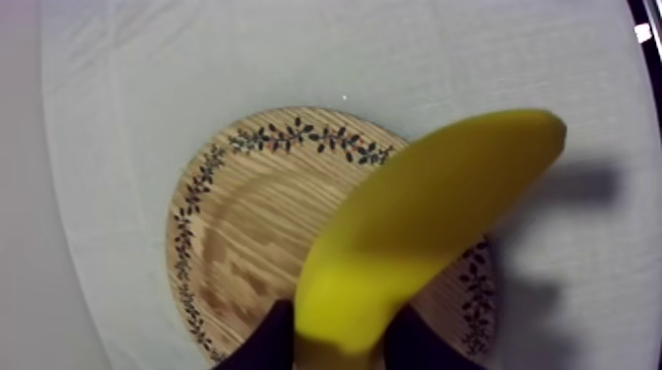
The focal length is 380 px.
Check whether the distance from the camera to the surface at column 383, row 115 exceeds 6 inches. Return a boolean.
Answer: true
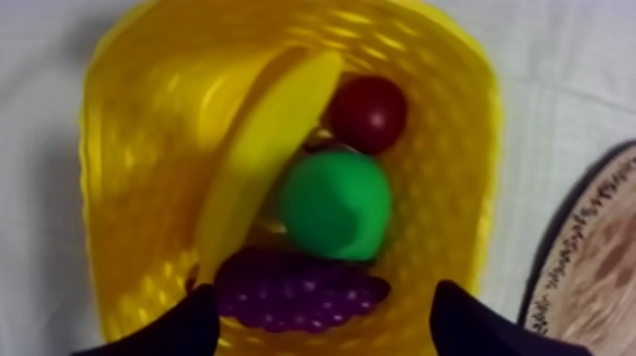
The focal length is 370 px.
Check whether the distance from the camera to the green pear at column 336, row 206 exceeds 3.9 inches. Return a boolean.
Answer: true
